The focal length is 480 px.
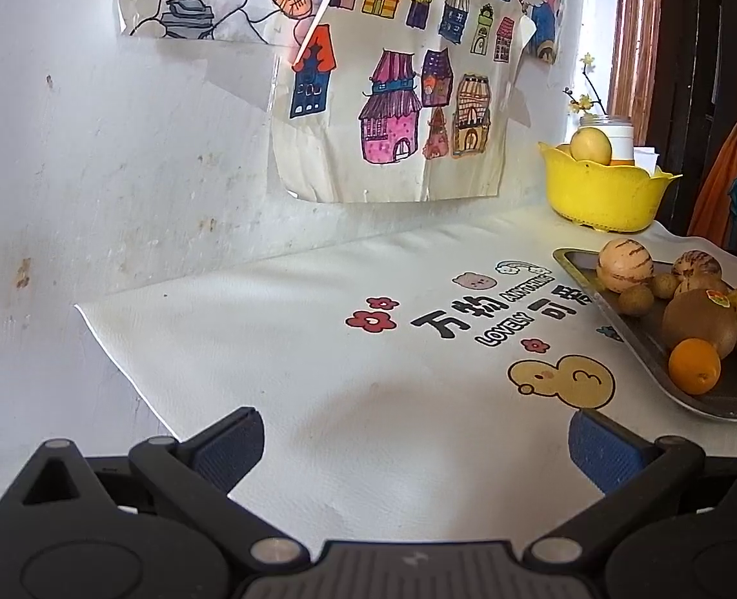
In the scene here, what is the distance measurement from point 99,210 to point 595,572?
0.329m

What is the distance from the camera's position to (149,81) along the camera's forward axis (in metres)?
0.275

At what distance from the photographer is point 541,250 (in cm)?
49.5

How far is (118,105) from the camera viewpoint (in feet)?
0.873

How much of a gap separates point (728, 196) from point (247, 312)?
3.877 ft

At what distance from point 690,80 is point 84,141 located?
1023 millimetres

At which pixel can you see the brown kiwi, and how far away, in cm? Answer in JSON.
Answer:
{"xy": [699, 323], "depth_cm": 25.3}

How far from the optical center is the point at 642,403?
0.231 m

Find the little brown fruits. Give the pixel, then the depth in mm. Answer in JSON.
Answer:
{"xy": [637, 298], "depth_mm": 333}

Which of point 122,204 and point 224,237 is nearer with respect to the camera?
point 122,204

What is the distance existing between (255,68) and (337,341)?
0.217 m

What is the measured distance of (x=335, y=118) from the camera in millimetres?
397

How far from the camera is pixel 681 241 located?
61.8cm

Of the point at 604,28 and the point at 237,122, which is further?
the point at 604,28

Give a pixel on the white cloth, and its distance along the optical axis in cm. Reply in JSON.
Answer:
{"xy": [282, 365], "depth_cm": 25.2}

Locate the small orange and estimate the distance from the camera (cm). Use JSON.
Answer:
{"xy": [694, 365], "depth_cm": 22.5}

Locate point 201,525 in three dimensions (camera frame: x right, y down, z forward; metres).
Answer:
(-0.027, 0.035, 0.066)

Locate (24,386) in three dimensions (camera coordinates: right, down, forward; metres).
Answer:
(-0.245, 0.061, 0.271)

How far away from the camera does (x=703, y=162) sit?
83.8 centimetres

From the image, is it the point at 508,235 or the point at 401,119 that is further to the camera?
the point at 508,235

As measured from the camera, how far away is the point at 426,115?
466mm
